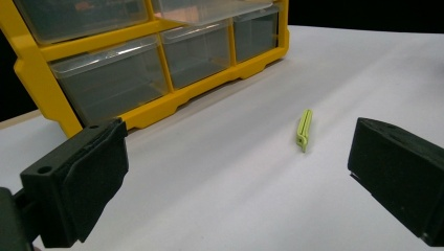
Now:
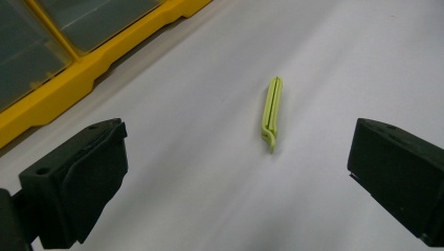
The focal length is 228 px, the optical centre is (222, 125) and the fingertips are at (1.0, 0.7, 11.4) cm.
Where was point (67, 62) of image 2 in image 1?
[165, 92]
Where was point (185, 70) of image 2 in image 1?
[241, 106]
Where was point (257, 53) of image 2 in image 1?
[293, 99]
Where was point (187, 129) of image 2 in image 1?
[241, 137]
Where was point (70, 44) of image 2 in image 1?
[172, 82]
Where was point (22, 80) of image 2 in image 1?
[134, 99]
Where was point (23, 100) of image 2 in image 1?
[131, 111]
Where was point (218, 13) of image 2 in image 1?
[265, 77]
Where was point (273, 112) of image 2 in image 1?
[305, 126]
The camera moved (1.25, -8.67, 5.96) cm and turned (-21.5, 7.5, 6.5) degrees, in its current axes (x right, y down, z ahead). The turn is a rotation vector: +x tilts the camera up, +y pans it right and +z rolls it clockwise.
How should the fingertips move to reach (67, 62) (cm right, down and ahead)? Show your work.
In image 1: (165, 92)
Lens distortion: small
Corrected for the turn = (165, 92) rotated by (21.5, -7.5, -6.5) degrees = (112, 1)
Disparity in y = 1 - 62 = -61 px
Pixels from centre = 1 - 125 = -124 px
Depth = (focal length * move down - pixels from centre * move ahead) / disparity = (228 * (-8.67) - (-124) * 5.96) / (-61) = (-1976.76 - (-739.04)) / (-61) = -1237.72 / (-61) = 20.3 cm
Right of the camera = (x - centre x) * depth / focal length = (67 - 222) * 20.3 / 228 = -13.8 cm
Down from the camera = (y - centre y) * depth / focal length = (62 - 125) * 20.3 / 228 = -5.6 cm
Offset = (right, down, depth) - fingertips = (-13.8, -5.6, 20.3) - (1.0, 0.7, 11.4) = (-14.8, -6.3, 8.9) cm
Between the fingers? no
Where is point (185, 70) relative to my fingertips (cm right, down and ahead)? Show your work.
In image 1: (241, 106)
Lens distortion: small
Corrected for the turn = (241, 106) rotated by (21.5, -7.5, -6.5) degrees = (203, 12)
Disparity in y = 12 - 70 = -58 px
Pixels from centre = 12 - 125 = -113 px
Depth = (focal length * move down - pixels from centre * move ahead) / disparity = (228 * (-8.67) - (-113) * 5.96) / (-58) = (-1976.76 - (-673.48)) / (-58) = -1303.28 / (-58) = 22.5 cm
Right of the camera = (x - centre x) * depth / focal length = (185 - 222) * 22.5 / 228 = -3.7 cm
Down from the camera = (y - centre y) * depth / focal length = (70 - 125) * 22.5 / 228 = -5.4 cm
Offset = (right, down, depth) - fingertips = (-3.7, -5.4, 22.5) - (1.0, 0.7, 11.4) = (-4.7, -6.1, 11.1) cm
Between the fingers? no
